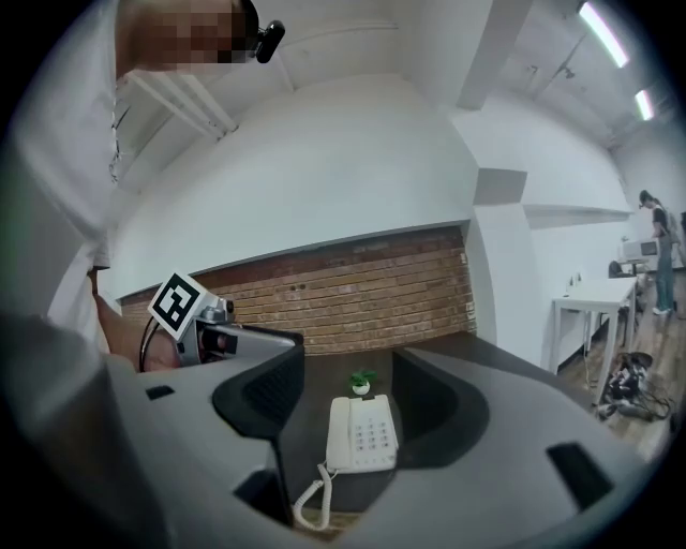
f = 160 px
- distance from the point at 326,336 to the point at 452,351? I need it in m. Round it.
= 0.71
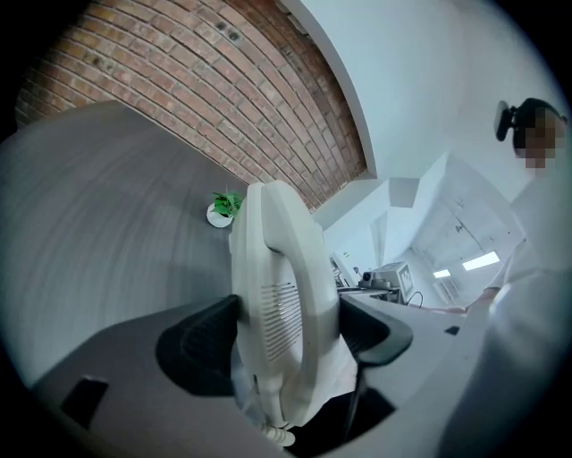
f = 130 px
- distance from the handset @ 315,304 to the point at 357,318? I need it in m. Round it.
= 0.03
